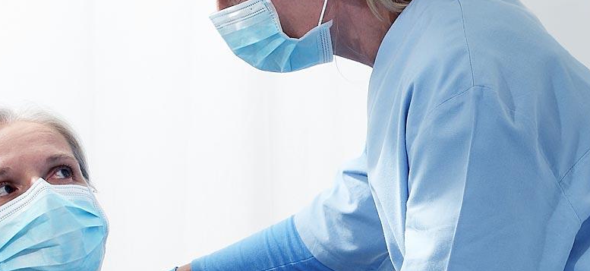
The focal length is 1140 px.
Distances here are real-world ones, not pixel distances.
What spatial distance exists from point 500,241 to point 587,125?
0.51ft

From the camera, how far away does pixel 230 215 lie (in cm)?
236

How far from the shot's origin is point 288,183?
2504 millimetres

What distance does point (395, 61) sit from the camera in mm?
1054

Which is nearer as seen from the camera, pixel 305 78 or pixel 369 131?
pixel 369 131

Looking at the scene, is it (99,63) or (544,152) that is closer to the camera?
(544,152)

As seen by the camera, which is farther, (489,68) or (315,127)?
(315,127)

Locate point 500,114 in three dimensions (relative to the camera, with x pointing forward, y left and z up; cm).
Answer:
(91, -16, 2)

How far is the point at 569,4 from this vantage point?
7.66 ft

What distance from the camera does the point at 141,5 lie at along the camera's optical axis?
2.27 meters

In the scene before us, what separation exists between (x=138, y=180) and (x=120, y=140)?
0.09 meters

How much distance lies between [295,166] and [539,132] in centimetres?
158

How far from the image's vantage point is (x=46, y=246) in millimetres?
1413

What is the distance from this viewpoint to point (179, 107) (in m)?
2.31

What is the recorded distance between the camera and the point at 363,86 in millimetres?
2572

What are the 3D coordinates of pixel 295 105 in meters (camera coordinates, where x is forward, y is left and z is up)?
(2.53, 0.00, 0.07)

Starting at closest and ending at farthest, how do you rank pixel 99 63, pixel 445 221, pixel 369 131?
pixel 445 221 < pixel 369 131 < pixel 99 63

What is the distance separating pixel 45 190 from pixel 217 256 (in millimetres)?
298

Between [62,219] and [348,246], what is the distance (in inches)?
14.3

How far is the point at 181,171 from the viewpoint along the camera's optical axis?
2.29 meters

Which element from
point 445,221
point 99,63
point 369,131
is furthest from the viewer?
point 99,63

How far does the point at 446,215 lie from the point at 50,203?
2.22 feet

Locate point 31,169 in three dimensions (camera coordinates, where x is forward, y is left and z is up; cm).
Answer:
(149, 35, -4)
